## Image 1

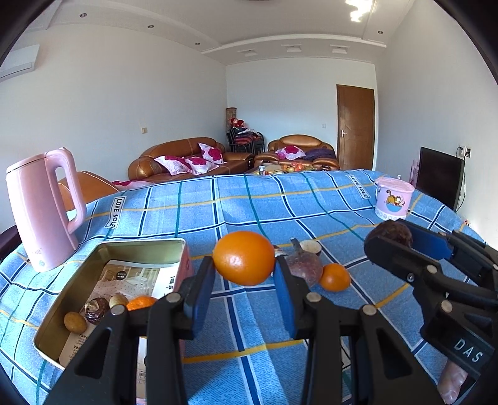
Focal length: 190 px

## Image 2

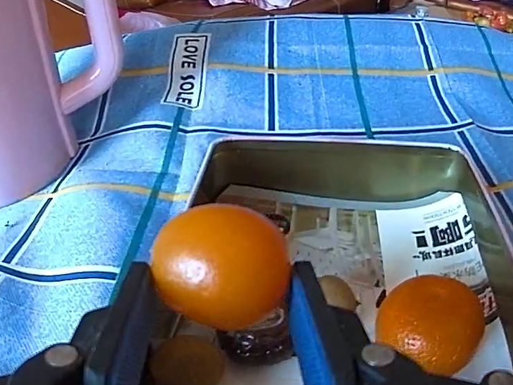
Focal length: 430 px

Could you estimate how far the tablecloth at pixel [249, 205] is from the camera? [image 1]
It's about 39.1cm away.
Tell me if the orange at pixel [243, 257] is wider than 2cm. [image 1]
Yes
